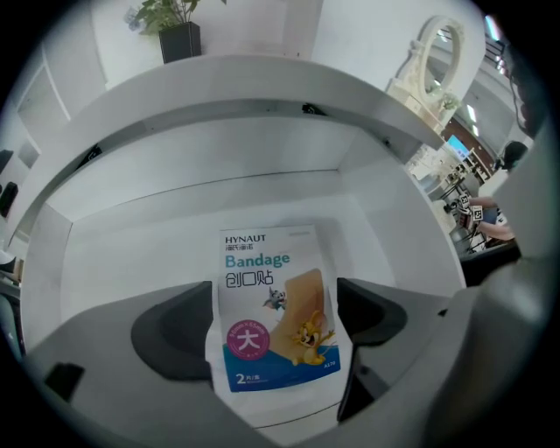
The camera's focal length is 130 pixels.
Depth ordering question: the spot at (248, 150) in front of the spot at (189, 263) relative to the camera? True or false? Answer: False
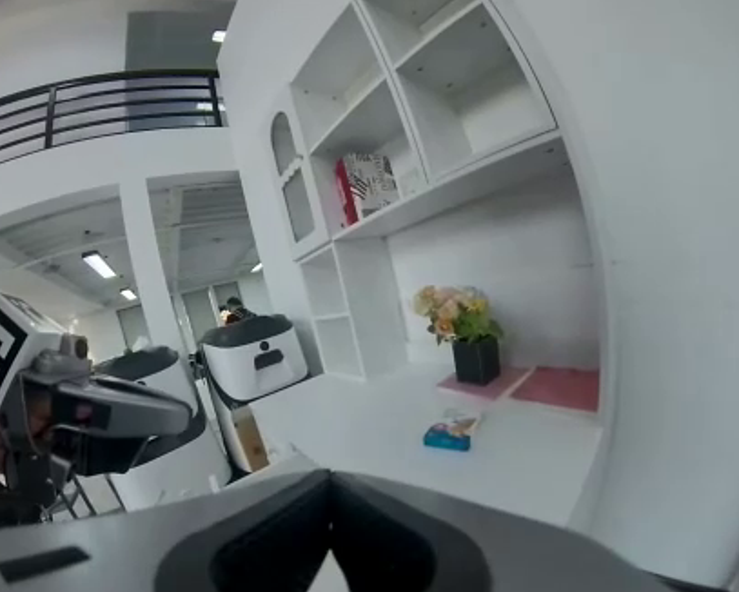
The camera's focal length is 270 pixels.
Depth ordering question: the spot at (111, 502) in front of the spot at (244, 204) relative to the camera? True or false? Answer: True
